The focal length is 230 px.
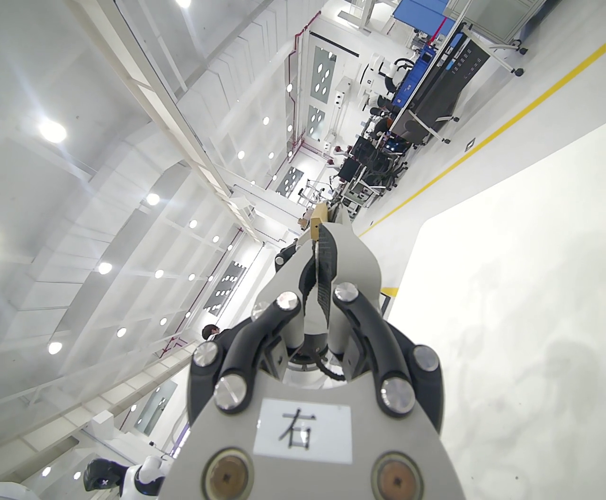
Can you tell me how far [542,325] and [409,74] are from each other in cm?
314.5

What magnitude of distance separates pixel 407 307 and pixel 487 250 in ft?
0.69

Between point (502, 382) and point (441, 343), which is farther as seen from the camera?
point (441, 343)

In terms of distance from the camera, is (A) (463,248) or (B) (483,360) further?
(A) (463,248)

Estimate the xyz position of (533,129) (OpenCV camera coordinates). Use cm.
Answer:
(149.9, -68.1, 137.1)

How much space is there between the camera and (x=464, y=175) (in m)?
1.99

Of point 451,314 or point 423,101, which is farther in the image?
point 423,101

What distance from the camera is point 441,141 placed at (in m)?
3.07

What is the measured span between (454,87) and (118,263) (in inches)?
208.52

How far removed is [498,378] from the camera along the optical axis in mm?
236

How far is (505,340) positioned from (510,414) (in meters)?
0.08

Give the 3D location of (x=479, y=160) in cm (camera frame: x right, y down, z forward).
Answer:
(148.7, -61.6, 186.0)

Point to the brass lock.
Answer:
(316, 218)

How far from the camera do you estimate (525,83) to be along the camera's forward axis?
1675 millimetres

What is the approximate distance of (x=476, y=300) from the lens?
1.057 ft

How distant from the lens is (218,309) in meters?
6.67

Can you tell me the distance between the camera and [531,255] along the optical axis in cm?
27.0

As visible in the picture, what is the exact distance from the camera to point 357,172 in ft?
15.71
